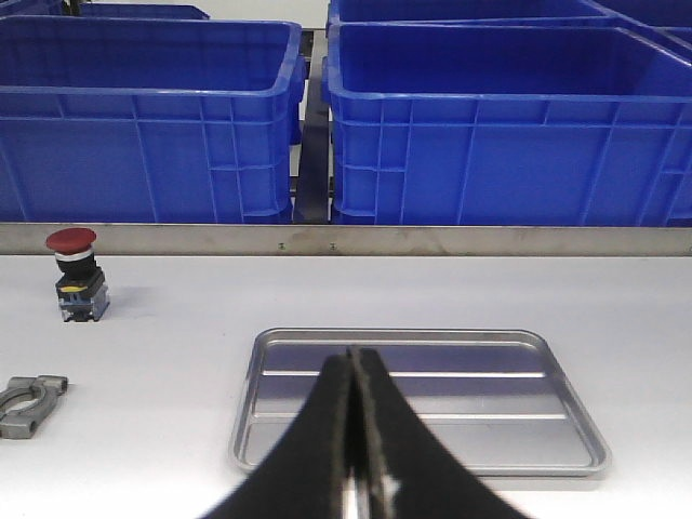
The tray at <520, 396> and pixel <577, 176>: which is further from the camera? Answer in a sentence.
Pixel <577, 176> is the farther one.
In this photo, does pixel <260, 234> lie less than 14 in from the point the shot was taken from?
No.
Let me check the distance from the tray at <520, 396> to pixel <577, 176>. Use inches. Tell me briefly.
~10.8 in
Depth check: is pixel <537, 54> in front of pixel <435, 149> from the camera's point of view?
No.
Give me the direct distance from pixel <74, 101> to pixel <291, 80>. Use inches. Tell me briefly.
Roughly 8.3 in.
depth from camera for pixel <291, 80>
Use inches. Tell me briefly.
21.9 in.
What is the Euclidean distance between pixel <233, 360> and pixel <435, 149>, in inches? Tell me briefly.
Around 11.4 in.
